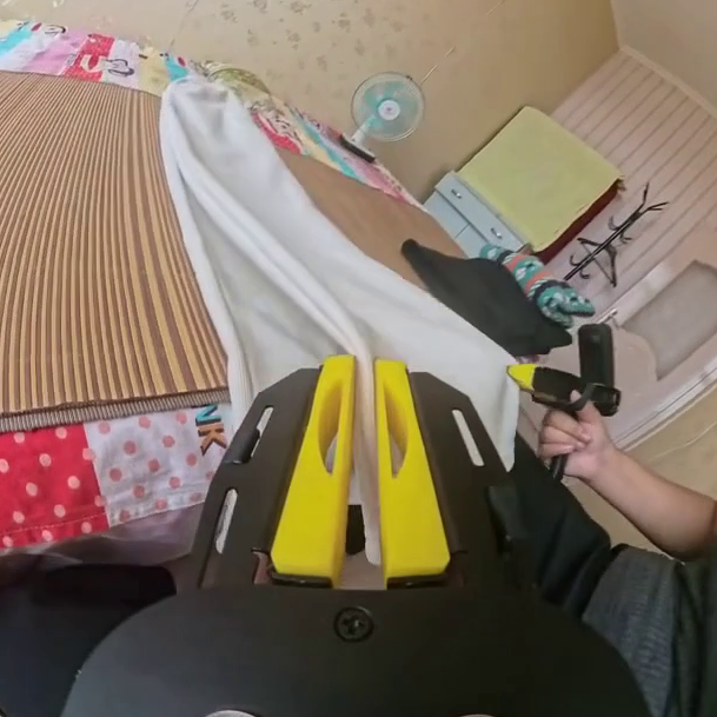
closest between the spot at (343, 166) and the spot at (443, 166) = the spot at (343, 166)
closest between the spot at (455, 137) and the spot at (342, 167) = the spot at (342, 167)
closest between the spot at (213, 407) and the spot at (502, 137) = the spot at (213, 407)
